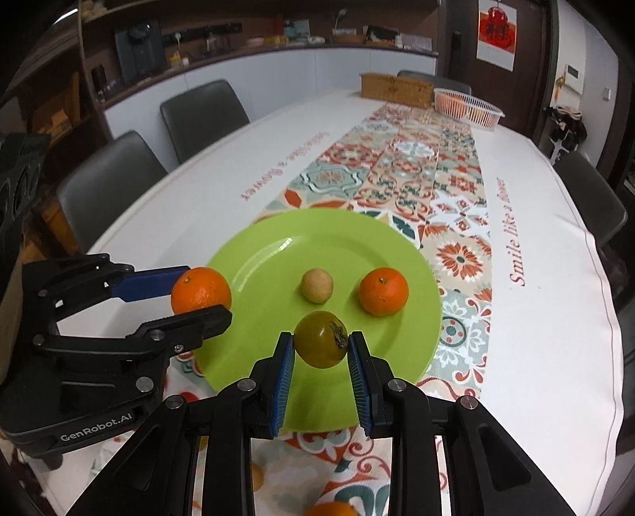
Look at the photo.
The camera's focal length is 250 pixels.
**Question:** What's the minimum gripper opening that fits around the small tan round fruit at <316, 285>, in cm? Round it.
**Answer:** Just about 3 centimetres.

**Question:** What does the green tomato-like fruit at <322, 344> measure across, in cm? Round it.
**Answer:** About 3 centimetres.

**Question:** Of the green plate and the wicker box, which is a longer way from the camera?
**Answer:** The farther one is the wicker box.

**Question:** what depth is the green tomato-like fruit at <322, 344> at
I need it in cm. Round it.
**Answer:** That's 11 centimetres.

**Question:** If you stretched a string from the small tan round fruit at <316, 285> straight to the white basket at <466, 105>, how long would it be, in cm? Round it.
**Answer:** ~81 centimetres

